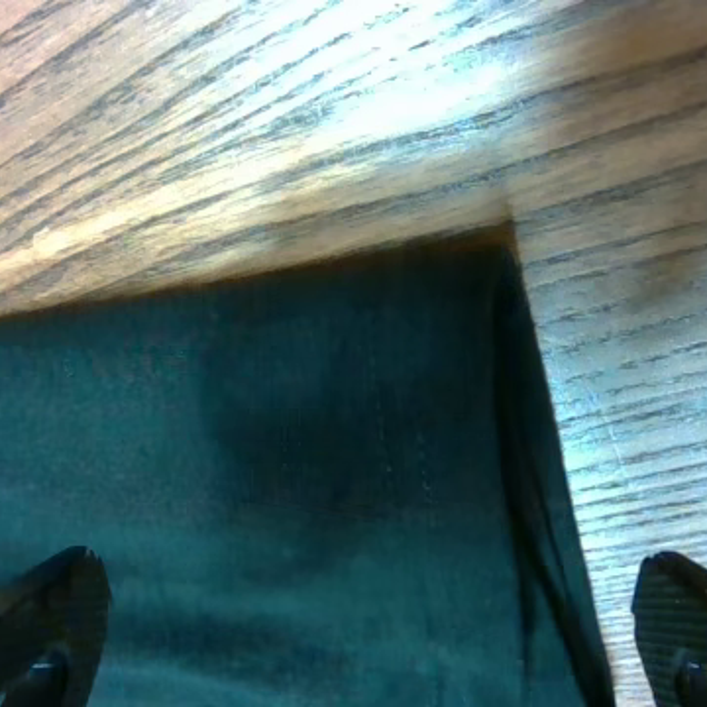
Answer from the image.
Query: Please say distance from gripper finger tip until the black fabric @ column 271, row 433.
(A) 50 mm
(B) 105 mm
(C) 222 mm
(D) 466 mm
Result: (A) 50 mm
